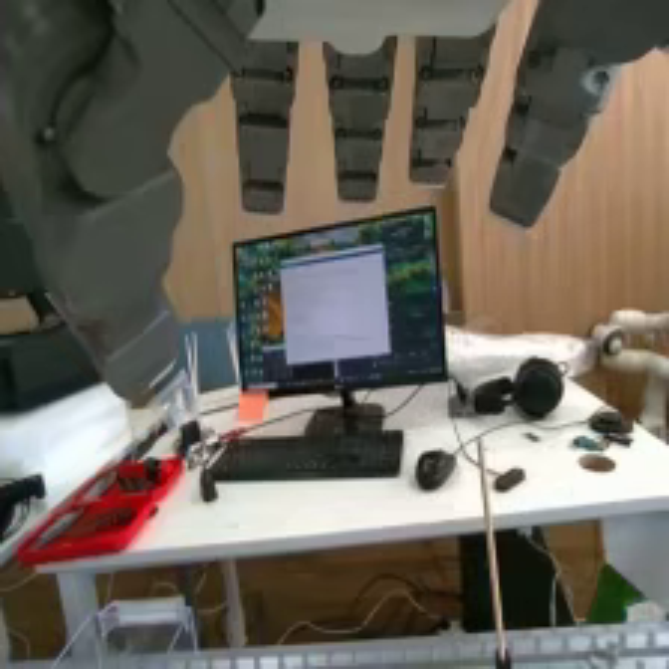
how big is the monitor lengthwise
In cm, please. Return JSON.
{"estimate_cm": 53.4}
